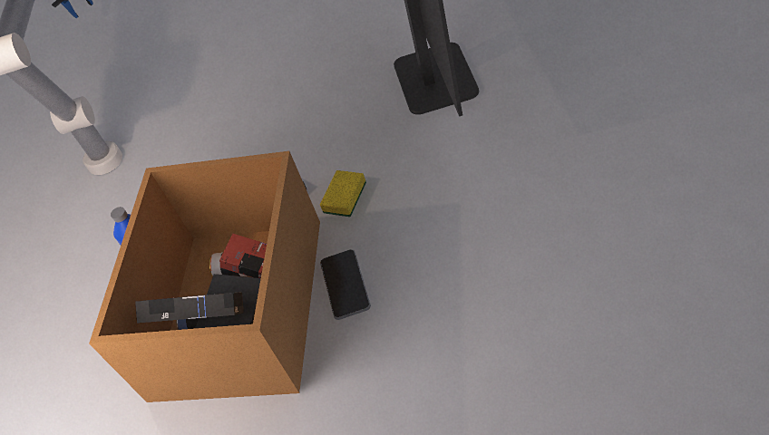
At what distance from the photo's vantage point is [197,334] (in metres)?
1.24

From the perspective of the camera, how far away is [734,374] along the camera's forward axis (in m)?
1.24

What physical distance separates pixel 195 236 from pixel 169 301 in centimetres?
34.9

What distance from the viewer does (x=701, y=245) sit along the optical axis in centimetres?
140.6

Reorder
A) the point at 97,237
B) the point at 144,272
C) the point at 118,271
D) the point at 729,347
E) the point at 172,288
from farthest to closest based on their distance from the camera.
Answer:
the point at 97,237 → the point at 172,288 → the point at 144,272 → the point at 118,271 → the point at 729,347

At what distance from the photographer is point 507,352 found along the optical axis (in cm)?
134.9

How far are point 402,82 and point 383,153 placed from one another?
0.754 feet

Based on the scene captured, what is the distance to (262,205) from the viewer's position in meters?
1.58

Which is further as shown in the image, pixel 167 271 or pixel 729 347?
pixel 167 271

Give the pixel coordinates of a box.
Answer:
(189,307)

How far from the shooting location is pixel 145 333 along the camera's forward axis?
1.26 meters

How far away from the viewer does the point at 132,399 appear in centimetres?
145.0

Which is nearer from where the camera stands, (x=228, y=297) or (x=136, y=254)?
(x=228, y=297)

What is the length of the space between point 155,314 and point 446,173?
26.44 inches

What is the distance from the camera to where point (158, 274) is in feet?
4.94

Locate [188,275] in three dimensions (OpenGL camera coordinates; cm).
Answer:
(-41.5, -12.2, -161.5)

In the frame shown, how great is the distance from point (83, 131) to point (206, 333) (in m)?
0.80

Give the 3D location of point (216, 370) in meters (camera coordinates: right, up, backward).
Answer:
(-0.292, -0.265, -1.327)

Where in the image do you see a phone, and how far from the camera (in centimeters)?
(345,285), 150.7 centimeters
